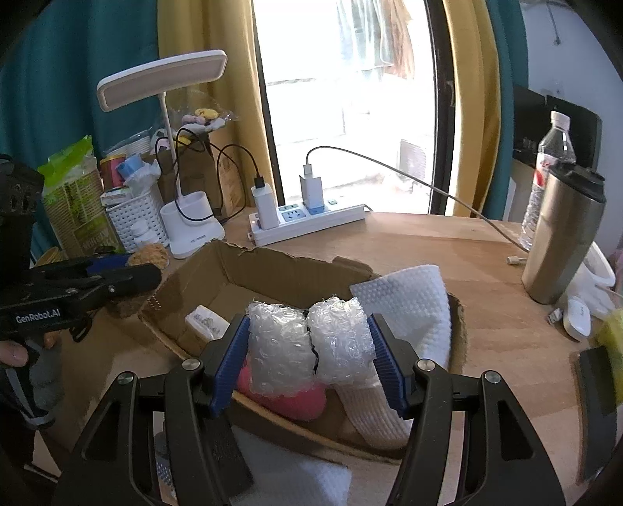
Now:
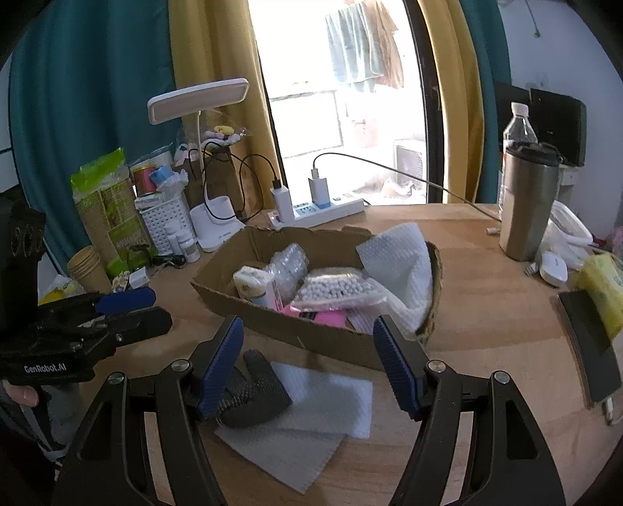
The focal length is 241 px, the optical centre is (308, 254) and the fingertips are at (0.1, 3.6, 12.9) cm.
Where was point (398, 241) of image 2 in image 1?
[410, 290]
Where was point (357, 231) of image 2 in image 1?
[353, 265]
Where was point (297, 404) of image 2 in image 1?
[259, 484]
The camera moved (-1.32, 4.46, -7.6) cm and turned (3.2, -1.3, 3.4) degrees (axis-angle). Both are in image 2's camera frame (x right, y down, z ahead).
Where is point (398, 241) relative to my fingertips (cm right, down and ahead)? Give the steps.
Same point in image 1: (410, 290)
Lens distortion: small
Without the rotation = (410, 290) rotated by (-3.2, 1.3, -3.4) degrees = (420, 298)
Shift in y = 298 - 241 = 57 px
Pixels from centre = 298 - 254 = 44 px
Depth = (focal length * move down - pixels from centre * move ahead) / shift = (241 * 4.46 - 44 * (-7.6)) / 57 = (1074.86 - (-334.4)) / 57 = 1409.26 / 57 = 24.7 cm
Right of the camera ~ 9.8 cm
Down from the camera ~ -1.4 cm
From the fingertips = (right, down, depth) - fingertips = (9.8, -1.4, 24.7) - (0.1, 3.6, 12.9) = (9.7, -5.0, 11.8) cm
Between the fingers? no
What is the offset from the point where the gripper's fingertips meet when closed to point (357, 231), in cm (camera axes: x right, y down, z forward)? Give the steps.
Same point in image 1: (353, 265)
Lens distortion: small
Without the rotation = (353, 265) rotated by (-3.2, 1.3, -3.4) degrees = (360, 276)
Shift in y = 276 - 231 = 45 px
Pixels from centre = 276 - 254 = 22 px
Depth = (focal length * move down - pixels from centre * move ahead) / shift = (241 * 4.46 - 22 * (-7.6)) / 45 = (1074.86 - (-167.2)) / 45 = 1242.06 / 45 = 27.6 cm
Right of the camera ~ 5.7 cm
Down from the camera ~ -2.8 cm
From the fingertips = (right, down, depth) - fingertips = (5.7, -2.8, 27.6) - (0.1, 3.6, 12.9) = (5.6, -6.4, 14.7) cm
Between the fingers? no
